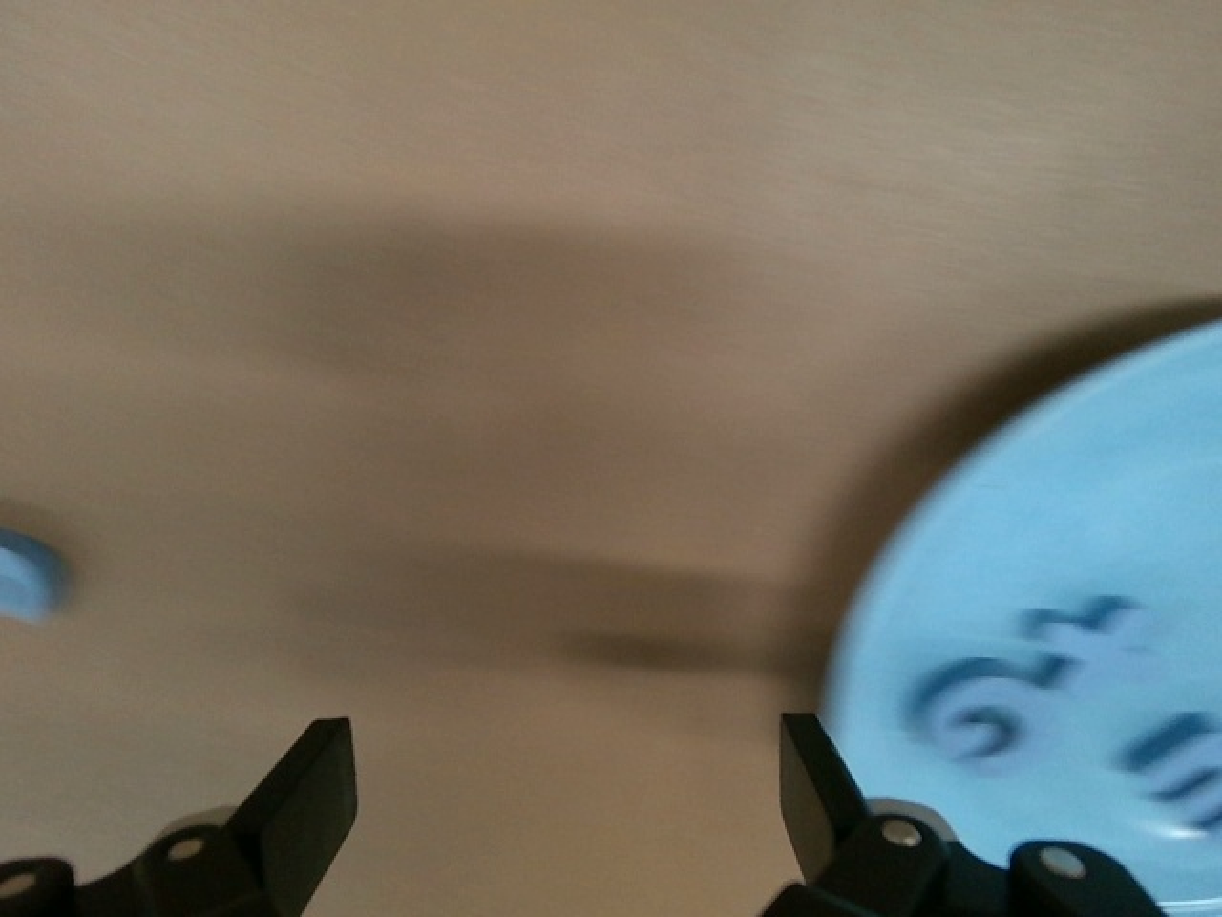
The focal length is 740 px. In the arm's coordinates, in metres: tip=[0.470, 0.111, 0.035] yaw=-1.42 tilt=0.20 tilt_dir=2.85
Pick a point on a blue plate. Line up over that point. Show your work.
Blue plate: pixel (1024, 686)
Spot straight below the gripper: (587, 635)
Offset right in the image: about 0.115 m
Offset up in the image: about -0.007 m
Image right, in the arm's axes = (cos(yaw), sin(yaw)) = (cos(-1.42), sin(-1.42)) = (0.150, -0.989)
Image up, in the arm's axes = (-sin(yaw), cos(yaw)) = (0.989, 0.150)
Move = offset right * image right + offset up * image up = 0.115 * (0.150, -0.989) + (-0.007) * (0.989, 0.150) = (0.010, -0.115) m
Target = tip + move = (0.470, 0.111) + (0.010, -0.115) = (0.480, -0.004) m
Length of the move = sqrt(0.010^2 + (-0.115)^2) = 0.115 m
Lined up before the move (within 0.02 m)? 0.115 >= 0.02, so no
